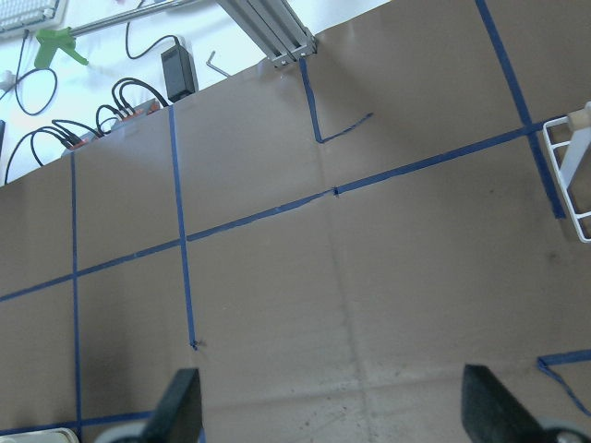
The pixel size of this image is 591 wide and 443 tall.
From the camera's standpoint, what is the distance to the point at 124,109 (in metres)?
0.83

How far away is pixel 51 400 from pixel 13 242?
32.6 centimetres

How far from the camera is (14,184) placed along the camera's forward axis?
2.884 ft

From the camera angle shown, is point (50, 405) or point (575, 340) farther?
point (50, 405)

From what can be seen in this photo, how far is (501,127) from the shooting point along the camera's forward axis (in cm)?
48.7

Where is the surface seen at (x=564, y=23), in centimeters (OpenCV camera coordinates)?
(29.8, -22.1, 47.8)

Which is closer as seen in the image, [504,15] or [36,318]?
[504,15]

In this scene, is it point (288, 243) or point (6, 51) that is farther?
point (6, 51)

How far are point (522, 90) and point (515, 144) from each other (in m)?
0.06

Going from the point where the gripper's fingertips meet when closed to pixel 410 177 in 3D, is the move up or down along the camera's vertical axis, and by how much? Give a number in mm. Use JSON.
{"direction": "up", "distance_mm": 111}

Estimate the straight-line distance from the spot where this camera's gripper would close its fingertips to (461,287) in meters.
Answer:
0.36

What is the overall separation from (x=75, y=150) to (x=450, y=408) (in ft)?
2.50

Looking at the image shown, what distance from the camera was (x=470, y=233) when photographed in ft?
1.57

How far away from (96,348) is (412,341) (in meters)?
0.51

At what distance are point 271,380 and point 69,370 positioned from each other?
385mm

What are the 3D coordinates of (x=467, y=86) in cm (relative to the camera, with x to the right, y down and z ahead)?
(20.1, -16.0, 51.3)

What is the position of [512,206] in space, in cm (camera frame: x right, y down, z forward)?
(23.2, -1.4, 46.6)

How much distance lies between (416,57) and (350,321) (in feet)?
1.13

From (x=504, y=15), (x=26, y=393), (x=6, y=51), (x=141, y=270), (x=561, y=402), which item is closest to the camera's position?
(x=561, y=402)

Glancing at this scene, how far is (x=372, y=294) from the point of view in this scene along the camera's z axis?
514mm

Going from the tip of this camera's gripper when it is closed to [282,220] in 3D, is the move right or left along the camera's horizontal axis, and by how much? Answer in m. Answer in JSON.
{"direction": "left", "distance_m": 0.036}

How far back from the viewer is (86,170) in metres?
0.79

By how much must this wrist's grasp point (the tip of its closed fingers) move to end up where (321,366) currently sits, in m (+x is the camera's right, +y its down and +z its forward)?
(0.015, 0.122, 0.365)

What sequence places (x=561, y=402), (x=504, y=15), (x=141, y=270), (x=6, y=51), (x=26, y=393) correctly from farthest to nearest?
(x=6, y=51) > (x=26, y=393) > (x=141, y=270) > (x=504, y=15) > (x=561, y=402)

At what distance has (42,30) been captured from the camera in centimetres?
88.3

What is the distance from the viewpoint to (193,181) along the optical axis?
668 mm

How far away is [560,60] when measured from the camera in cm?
47.3
